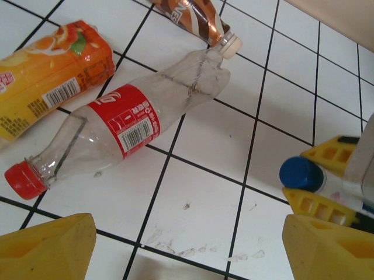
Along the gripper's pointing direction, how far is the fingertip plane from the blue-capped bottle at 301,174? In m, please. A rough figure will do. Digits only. 0.09
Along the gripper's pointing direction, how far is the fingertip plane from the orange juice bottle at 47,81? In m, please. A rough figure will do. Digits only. 0.13
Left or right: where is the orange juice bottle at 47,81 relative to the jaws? left
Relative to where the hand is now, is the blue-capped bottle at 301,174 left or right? right
